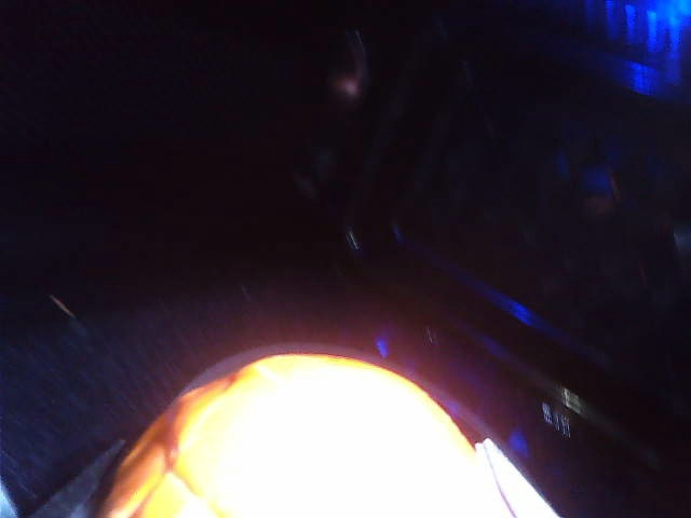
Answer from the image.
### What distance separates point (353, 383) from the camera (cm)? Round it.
9 centimetres

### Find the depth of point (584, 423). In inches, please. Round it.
10 inches

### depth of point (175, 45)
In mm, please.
223 millimetres

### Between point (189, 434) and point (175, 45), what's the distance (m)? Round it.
0.20 metres

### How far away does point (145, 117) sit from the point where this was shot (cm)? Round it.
23 centimetres

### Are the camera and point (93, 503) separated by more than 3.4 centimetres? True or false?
true

